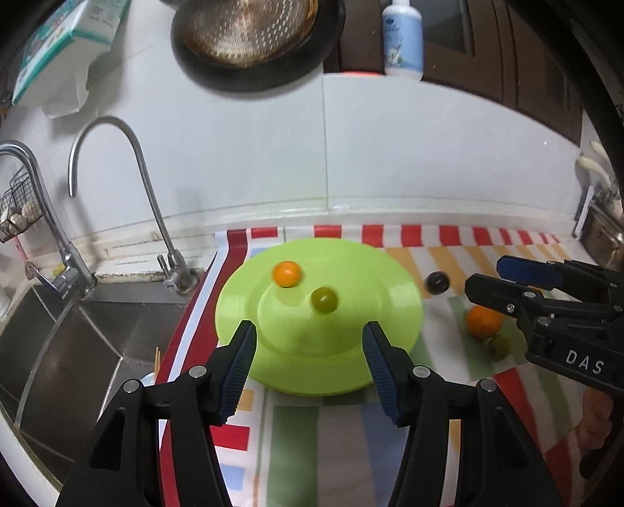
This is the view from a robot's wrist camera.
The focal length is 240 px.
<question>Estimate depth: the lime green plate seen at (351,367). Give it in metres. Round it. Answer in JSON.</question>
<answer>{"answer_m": 0.19}</answer>
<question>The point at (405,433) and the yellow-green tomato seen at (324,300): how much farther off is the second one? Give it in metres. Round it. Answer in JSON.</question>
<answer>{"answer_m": 0.10}</answer>
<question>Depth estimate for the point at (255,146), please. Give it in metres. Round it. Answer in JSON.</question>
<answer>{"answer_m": 0.29}</answer>
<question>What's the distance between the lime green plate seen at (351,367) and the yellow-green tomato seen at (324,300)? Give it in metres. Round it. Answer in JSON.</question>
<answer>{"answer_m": 0.07}</answer>
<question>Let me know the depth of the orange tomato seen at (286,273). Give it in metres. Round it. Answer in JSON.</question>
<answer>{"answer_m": 0.27}</answer>
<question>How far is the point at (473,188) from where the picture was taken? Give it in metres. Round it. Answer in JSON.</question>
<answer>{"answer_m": 0.33}</answer>
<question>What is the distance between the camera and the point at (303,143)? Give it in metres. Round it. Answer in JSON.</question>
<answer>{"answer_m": 0.30}</answer>
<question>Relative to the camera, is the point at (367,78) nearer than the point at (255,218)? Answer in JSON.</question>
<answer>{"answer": true}</answer>
